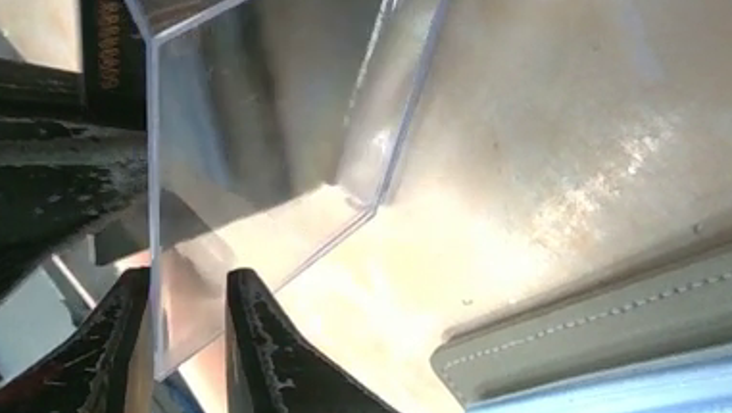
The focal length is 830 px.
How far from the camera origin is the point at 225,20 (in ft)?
0.352

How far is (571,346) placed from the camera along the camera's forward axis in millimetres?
164

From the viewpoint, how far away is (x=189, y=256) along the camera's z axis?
140 mm

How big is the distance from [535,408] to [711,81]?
0.076 metres

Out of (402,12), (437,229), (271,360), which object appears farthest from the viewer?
(437,229)

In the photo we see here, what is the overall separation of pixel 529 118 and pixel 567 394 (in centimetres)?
5.2

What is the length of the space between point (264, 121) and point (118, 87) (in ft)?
0.084

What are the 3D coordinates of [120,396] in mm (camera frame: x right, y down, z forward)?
(-26, 20, 87)

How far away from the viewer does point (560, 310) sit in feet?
0.530

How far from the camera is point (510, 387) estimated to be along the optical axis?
0.602 feet

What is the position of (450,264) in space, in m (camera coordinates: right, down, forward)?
(0.017, 0.012, 0.180)

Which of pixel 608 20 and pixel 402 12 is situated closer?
pixel 608 20

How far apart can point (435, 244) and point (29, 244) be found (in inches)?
3.37

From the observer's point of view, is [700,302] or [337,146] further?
[337,146]

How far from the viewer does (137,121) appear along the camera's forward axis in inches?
5.00

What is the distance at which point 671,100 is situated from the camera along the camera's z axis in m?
0.124

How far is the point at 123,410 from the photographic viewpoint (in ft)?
0.277

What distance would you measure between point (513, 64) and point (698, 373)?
0.177 ft

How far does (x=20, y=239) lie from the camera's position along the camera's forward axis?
12.5 cm

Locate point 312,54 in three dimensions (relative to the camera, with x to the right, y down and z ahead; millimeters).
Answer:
(-9, -24, 132)

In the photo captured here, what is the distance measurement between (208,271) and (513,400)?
0.067 meters

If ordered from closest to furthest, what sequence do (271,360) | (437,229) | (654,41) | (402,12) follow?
(271,360) → (654,41) → (402,12) → (437,229)

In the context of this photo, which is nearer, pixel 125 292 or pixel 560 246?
pixel 125 292
